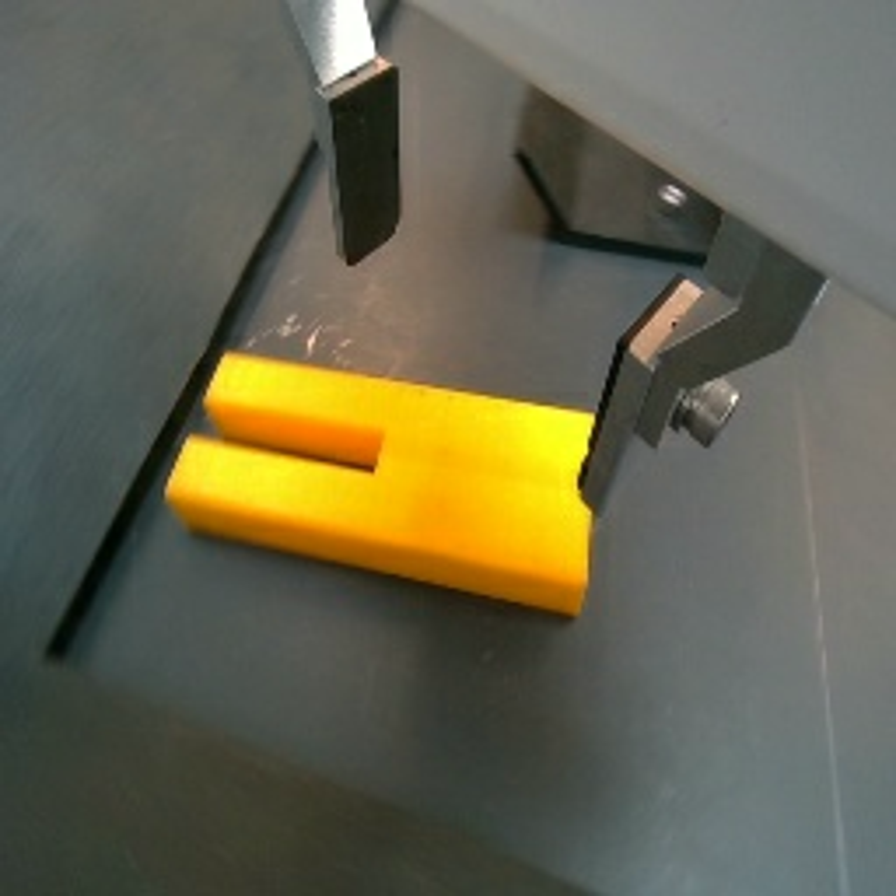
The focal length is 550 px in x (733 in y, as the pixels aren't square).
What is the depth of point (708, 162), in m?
0.061
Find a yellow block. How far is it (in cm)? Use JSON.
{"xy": [456, 491], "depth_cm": 18.9}
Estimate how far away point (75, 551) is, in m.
0.195
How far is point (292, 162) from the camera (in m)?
0.294
